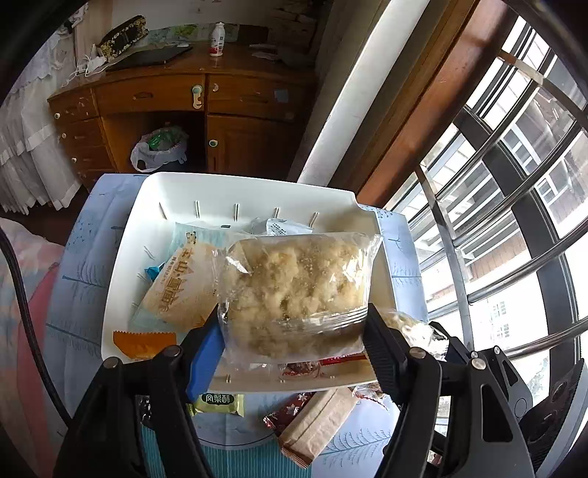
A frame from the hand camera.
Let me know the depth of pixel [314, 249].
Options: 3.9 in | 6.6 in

3.9 in

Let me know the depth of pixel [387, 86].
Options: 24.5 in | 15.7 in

15.7 in

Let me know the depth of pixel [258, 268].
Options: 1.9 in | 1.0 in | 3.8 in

3.8 in

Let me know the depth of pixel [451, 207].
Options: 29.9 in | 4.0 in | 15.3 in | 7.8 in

15.3 in

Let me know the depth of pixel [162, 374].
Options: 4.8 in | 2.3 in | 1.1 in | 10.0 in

2.3 in

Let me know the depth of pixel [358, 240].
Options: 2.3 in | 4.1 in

4.1 in

